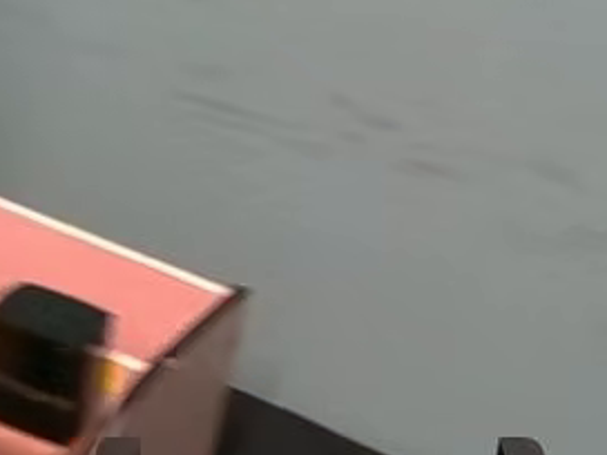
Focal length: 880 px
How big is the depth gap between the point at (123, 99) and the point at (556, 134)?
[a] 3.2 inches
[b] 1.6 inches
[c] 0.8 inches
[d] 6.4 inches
[a] 3.2 inches
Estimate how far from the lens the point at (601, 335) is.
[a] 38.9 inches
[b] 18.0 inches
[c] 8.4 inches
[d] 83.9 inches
[b] 18.0 inches
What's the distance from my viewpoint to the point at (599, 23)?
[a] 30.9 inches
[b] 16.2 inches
[b] 16.2 inches
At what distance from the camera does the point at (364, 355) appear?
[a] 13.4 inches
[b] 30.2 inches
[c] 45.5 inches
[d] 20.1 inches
[d] 20.1 inches
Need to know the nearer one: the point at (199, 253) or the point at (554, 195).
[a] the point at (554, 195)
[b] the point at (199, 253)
[a] the point at (554, 195)
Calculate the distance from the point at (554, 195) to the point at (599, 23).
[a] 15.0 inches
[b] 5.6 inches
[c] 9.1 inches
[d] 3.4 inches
[d] 3.4 inches
